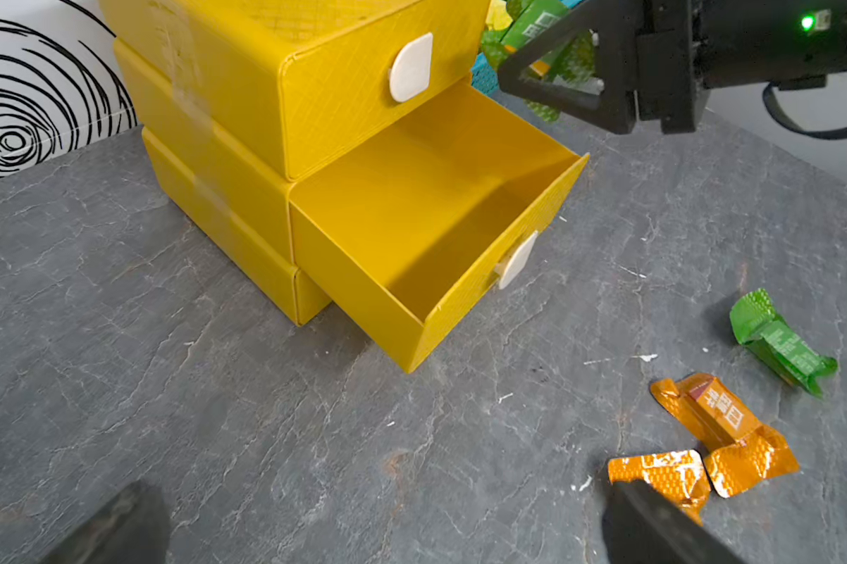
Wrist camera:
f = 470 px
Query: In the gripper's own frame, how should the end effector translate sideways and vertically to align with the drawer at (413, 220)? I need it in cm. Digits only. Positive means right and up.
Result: [+2.4, -6.7]
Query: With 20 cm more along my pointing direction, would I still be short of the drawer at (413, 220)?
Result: Yes.
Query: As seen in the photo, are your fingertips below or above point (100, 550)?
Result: Above.
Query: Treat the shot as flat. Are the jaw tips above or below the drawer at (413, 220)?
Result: Below.
